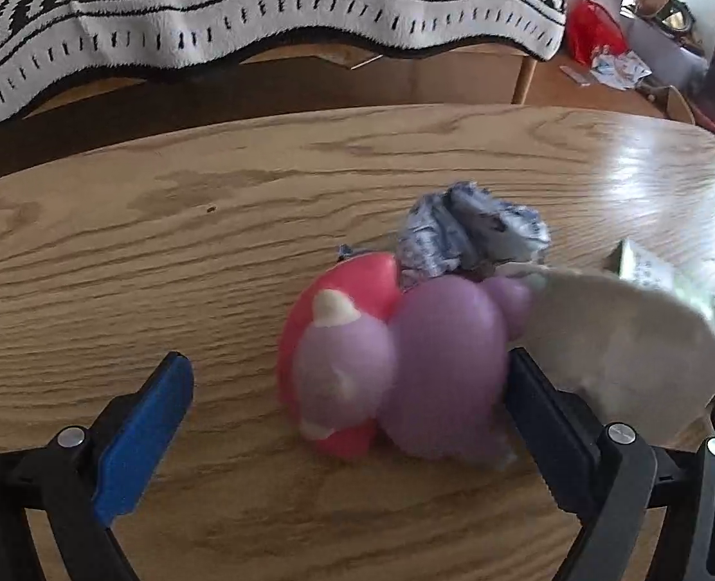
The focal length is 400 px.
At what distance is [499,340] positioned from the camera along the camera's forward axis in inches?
4.00

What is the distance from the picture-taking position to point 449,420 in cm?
9.9

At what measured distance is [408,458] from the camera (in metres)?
0.121

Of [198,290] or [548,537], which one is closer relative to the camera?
[548,537]

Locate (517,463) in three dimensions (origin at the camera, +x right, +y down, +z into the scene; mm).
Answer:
(55, 61, 120)

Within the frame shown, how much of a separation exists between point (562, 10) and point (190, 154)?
3.168 feet

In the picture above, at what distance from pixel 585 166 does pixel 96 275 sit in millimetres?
290

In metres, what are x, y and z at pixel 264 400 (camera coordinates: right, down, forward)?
(-0.031, 0.038, 0.127)

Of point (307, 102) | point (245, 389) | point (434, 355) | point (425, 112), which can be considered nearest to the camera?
point (434, 355)

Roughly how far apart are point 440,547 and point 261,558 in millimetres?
55

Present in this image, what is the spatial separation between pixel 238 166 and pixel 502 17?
78.2 centimetres

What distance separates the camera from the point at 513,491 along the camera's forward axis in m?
0.116

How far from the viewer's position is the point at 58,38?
39.1cm

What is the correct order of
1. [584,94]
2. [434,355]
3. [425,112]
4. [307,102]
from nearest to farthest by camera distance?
1. [434,355]
2. [425,112]
3. [307,102]
4. [584,94]

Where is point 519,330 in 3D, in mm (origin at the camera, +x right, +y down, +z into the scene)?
(46, 12, 106)

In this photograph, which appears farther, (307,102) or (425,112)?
(307,102)

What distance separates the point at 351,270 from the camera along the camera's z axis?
0.346ft

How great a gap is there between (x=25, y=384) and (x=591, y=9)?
7.732 feet

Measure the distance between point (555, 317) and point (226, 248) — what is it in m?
0.127

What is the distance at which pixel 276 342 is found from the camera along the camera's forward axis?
0.139 metres

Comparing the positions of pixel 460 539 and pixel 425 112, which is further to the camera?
pixel 425 112

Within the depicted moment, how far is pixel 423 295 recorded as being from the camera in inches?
4.09

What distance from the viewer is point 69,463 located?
0.058m
